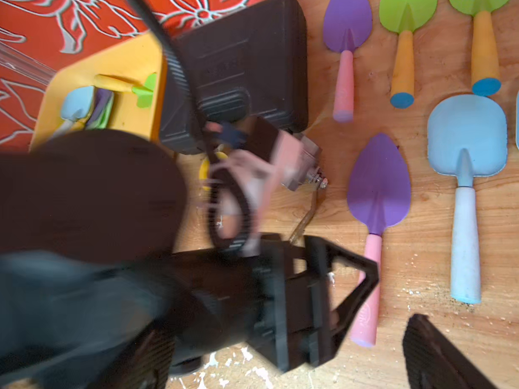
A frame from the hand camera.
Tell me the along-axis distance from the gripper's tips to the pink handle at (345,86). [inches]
~12.2 in

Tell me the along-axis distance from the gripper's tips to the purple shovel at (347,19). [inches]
~15.9 in

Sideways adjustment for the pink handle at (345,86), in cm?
6.8 cm right

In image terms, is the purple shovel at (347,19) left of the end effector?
no

